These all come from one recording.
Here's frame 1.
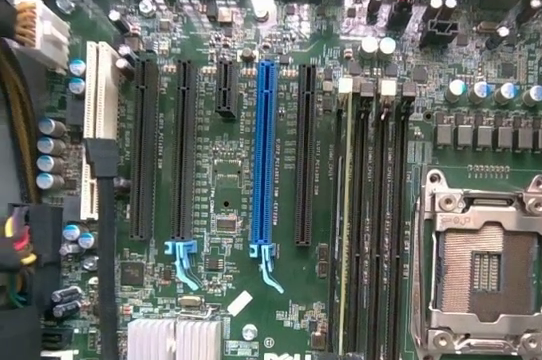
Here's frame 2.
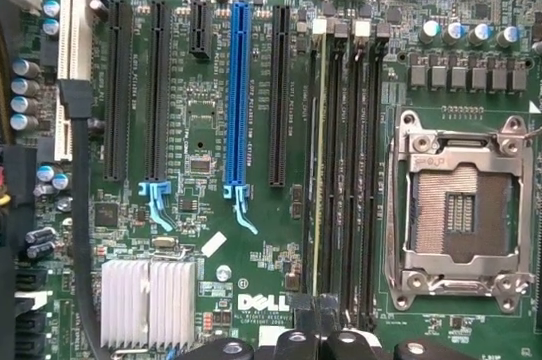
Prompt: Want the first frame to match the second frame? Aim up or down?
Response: down

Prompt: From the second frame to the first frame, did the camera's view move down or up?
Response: up

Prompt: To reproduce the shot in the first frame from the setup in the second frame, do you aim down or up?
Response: up

